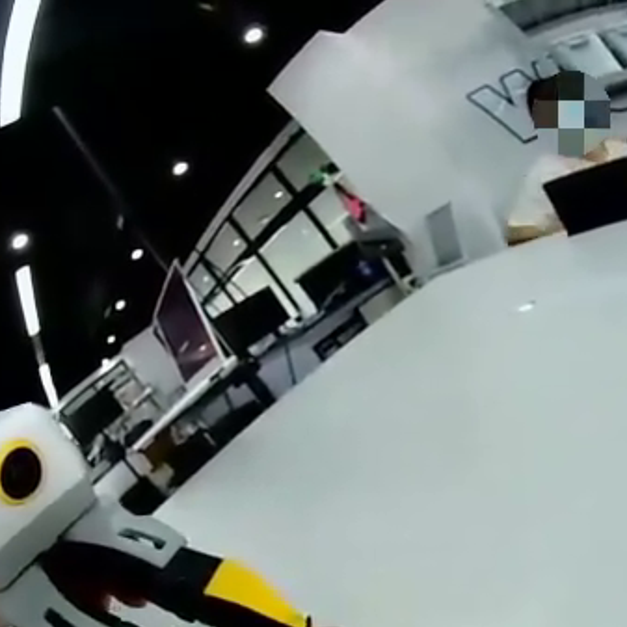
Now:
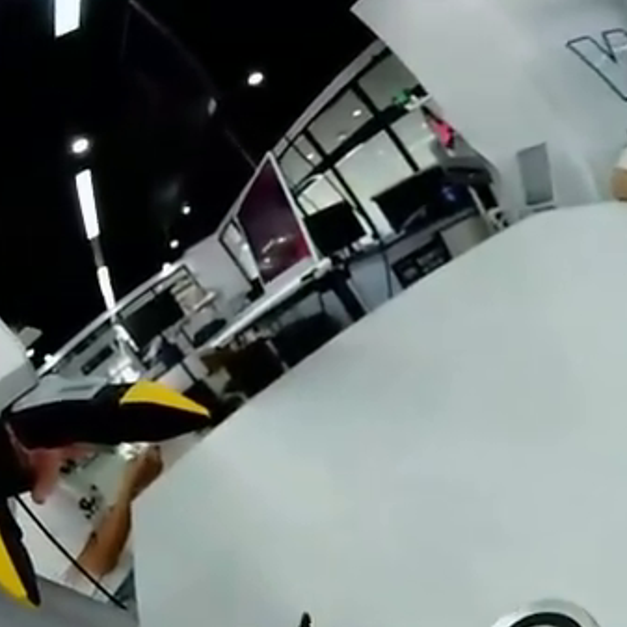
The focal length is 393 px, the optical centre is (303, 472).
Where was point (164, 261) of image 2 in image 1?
[103, 357]
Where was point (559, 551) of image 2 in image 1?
[365, 594]
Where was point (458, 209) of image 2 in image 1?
[374, 282]
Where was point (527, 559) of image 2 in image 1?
[340, 603]
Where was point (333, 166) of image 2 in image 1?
[258, 251]
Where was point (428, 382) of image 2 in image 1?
[302, 466]
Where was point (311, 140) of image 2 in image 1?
[236, 227]
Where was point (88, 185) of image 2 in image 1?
[27, 281]
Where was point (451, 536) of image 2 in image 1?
[289, 594]
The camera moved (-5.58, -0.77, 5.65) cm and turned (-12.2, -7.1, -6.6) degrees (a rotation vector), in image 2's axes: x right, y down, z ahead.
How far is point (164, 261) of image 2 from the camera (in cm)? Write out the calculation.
In image 1: (103, 357)
Lens distortion: too large to triangulate
Depth by eye: about 410.0 cm
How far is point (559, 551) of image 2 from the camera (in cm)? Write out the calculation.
In image 1: (365, 594)
Lens distortion: too large to triangulate
Depth by eye: about 13.4 cm
